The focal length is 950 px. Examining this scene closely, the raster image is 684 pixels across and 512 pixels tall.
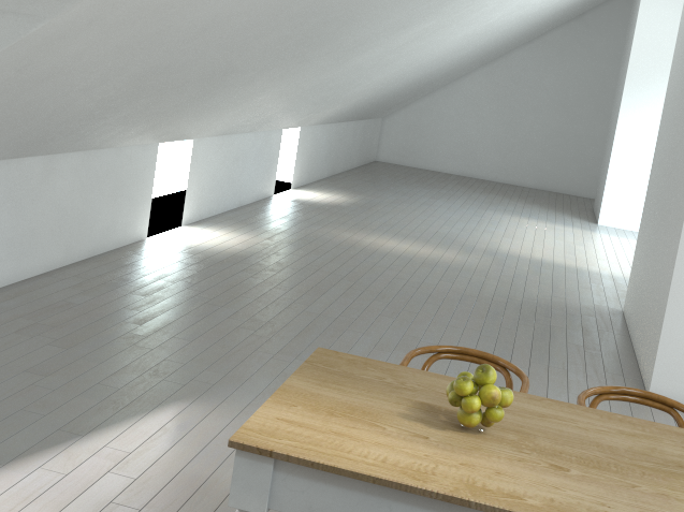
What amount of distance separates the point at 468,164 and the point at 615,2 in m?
4.26

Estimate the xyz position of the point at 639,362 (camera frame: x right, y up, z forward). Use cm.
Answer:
(222, -79, 722)

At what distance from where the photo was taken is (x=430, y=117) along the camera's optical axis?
63.8 ft

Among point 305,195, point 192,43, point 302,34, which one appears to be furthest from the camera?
point 305,195

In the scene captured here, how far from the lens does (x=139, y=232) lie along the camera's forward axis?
8684mm

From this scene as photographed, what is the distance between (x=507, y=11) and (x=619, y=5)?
7.33 metres

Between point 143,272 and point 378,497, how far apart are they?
5.26 metres

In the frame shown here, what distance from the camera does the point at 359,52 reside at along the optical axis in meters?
9.24

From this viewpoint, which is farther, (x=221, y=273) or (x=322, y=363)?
(x=221, y=273)

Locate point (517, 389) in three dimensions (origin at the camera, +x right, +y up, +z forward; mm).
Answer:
(1119, -847, 6191)

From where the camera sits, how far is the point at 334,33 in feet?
25.1

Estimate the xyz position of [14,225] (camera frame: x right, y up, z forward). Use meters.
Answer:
(-2.27, 0.21, 6.58)

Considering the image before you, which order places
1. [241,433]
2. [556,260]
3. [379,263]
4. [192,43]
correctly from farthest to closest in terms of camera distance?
[556,260]
[379,263]
[192,43]
[241,433]

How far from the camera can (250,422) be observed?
2833 mm

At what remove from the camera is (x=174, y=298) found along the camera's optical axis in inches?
275

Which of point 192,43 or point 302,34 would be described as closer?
point 192,43

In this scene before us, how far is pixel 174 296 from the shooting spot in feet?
23.1

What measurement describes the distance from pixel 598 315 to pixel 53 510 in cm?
602

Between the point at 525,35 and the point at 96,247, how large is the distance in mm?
11337

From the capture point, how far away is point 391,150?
19.7 meters

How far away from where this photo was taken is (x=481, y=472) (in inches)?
108

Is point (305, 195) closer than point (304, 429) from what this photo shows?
No

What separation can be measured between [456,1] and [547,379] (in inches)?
166
